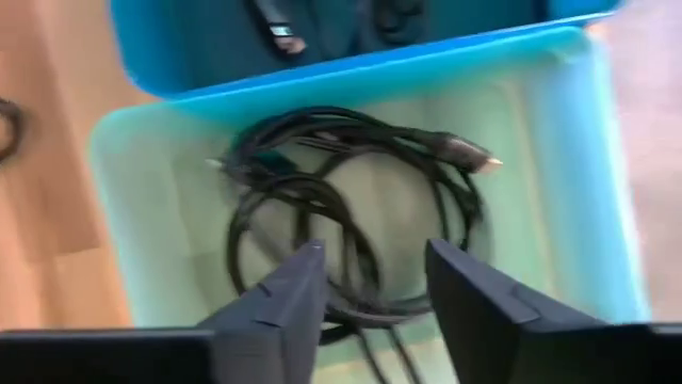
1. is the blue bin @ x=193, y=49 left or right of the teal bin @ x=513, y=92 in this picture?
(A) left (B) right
(A) left
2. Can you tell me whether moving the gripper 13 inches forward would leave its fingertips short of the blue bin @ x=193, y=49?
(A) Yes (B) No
(B) No
